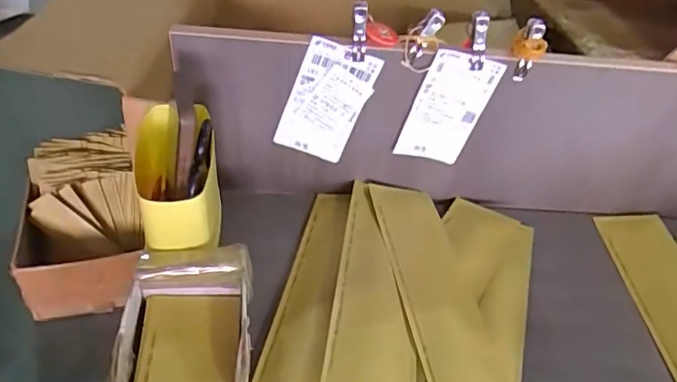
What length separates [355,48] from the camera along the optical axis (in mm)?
516

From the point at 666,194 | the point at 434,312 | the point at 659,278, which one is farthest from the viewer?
the point at 666,194

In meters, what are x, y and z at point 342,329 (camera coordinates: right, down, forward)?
(0.003, 0.117, 0.450)

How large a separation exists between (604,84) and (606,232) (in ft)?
0.66

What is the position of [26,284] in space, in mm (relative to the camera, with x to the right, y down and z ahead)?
(-658, 198, 1115)

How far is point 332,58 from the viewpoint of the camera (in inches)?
20.48

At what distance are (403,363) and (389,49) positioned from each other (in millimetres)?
293

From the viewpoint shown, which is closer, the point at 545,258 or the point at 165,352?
the point at 165,352

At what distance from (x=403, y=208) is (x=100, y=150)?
99.1cm

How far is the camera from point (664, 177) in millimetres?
614

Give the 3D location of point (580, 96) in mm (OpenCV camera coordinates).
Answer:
(246, -96, 536)

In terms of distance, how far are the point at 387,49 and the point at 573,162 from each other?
25.1 centimetres

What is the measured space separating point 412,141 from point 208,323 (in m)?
0.29

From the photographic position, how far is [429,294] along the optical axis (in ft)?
1.68

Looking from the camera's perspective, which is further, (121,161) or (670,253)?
(121,161)

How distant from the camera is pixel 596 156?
585 mm

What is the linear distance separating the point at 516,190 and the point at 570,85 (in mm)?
144

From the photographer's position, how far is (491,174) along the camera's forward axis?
61.1 cm

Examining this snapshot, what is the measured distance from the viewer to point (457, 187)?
0.63 m

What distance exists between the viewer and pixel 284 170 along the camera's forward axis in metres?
0.61

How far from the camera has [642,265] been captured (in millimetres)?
595

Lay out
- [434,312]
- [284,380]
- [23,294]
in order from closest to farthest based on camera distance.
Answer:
[284,380] < [434,312] < [23,294]

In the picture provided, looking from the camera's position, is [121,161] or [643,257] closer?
[643,257]
